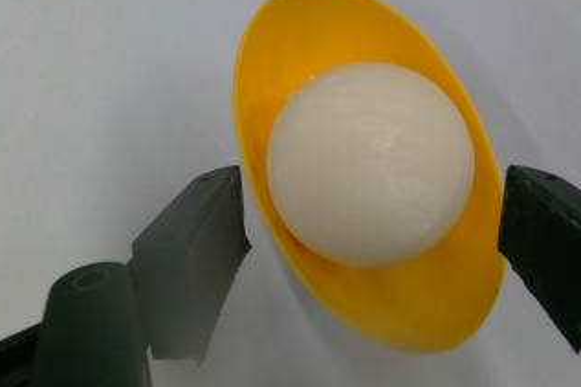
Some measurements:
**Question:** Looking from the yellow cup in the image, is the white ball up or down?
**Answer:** up

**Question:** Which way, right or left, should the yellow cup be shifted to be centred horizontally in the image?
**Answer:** left

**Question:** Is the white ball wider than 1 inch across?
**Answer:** yes

